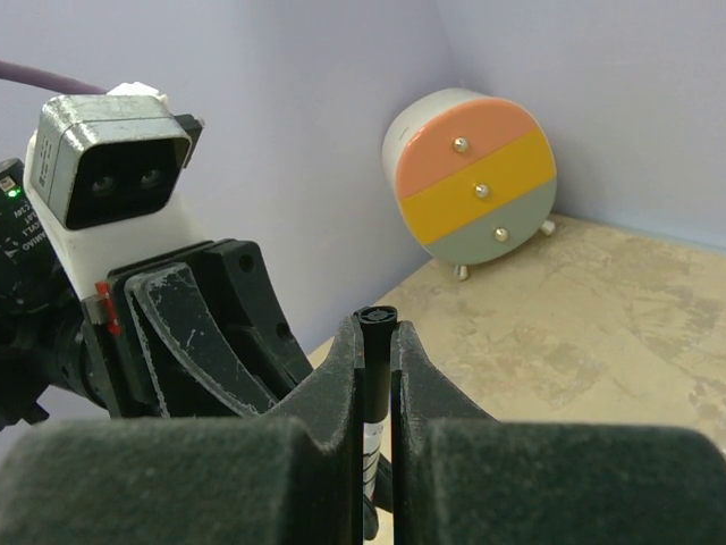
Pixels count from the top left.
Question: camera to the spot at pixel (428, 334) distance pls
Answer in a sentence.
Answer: Along the camera's viewing axis, the spot at pixel (428, 334) is 28.3 in out.

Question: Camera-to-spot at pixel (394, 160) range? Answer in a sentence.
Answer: The spot at pixel (394, 160) lies at roughly 27.8 in from the camera.

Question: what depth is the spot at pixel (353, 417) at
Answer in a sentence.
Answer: The scene depth at the spot at pixel (353, 417) is 3.1 in.

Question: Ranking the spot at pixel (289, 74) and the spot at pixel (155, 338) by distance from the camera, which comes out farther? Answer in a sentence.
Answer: Of the two, the spot at pixel (289, 74) and the spot at pixel (155, 338), the farther is the spot at pixel (289, 74).

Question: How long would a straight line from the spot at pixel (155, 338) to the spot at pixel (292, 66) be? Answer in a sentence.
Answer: As the crow flies, the spot at pixel (155, 338) to the spot at pixel (292, 66) is 25.0 in.

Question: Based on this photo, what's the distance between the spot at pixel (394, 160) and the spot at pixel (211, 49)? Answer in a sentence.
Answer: The spot at pixel (394, 160) and the spot at pixel (211, 49) sit about 11.4 in from each other.

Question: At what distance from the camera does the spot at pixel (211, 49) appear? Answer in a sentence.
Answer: Looking through the camera, the spot at pixel (211, 49) is about 26.5 in away.

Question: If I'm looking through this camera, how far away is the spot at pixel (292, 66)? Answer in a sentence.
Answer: The camera sees the spot at pixel (292, 66) at a depth of 28.6 in.

